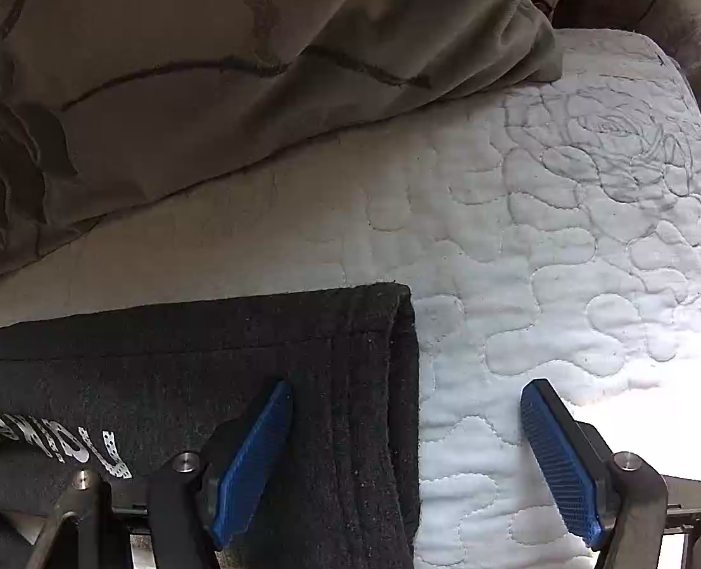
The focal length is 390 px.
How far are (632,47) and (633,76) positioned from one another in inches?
1.25

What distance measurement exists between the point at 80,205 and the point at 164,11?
138 mm

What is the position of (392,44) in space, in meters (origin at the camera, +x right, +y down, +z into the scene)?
(0.013, -0.088, 0.122)

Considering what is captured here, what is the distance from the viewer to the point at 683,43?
0.611 feet

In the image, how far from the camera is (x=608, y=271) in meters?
0.121

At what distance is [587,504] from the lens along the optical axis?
0.057 meters

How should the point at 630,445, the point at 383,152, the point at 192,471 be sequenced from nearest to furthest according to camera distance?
the point at 192,471 < the point at 630,445 < the point at 383,152

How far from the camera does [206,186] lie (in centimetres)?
17.8

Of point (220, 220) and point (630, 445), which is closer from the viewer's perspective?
point (630, 445)

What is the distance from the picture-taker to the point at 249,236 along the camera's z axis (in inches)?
6.47

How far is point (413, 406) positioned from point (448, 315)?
0.116 ft

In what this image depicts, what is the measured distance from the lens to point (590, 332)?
0.118 m

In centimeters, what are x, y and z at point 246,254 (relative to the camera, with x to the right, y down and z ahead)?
(-4.5, -1.2, 16.2)

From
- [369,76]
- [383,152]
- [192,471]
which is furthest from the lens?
[383,152]

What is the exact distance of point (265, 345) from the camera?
0.123 m

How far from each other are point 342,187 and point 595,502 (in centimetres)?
14.2

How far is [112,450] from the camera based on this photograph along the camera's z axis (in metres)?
0.118

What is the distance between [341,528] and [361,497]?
0.012 m

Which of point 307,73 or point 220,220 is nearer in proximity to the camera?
point 307,73

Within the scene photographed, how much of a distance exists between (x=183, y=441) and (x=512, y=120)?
0.593 feet

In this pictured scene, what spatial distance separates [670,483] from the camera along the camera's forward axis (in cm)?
5.3

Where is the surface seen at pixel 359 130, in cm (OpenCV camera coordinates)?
(0.3, -6.8, 16.4)
